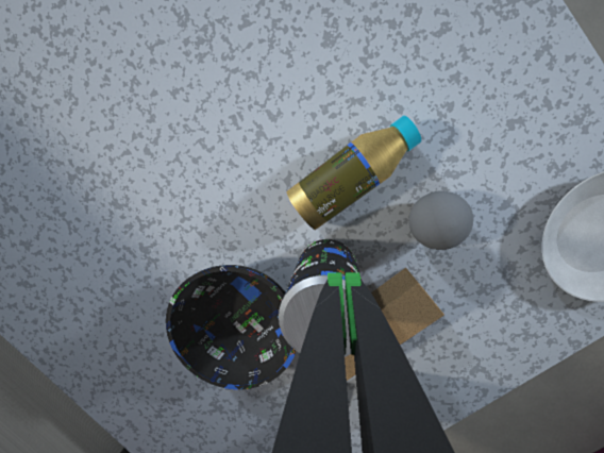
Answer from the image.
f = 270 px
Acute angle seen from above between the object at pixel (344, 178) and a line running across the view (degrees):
37 deg
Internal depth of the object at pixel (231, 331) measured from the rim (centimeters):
4.5 cm
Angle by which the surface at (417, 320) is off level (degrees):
0 deg
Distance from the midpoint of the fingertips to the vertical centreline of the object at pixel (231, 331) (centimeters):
14.8 cm
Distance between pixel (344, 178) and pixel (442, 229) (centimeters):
9.7 cm
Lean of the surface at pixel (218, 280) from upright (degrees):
45 deg
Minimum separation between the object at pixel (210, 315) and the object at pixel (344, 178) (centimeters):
6.6 cm
